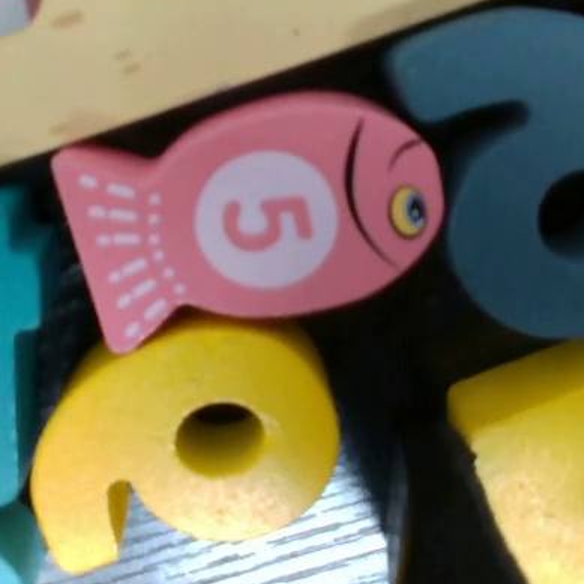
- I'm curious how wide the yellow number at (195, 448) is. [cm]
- 3.6cm.
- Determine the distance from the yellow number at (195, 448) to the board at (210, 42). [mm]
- 48mm.
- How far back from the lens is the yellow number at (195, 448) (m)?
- 0.111m.
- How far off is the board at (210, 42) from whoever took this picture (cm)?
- 9.6cm.
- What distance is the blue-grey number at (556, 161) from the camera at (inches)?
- 3.8in.
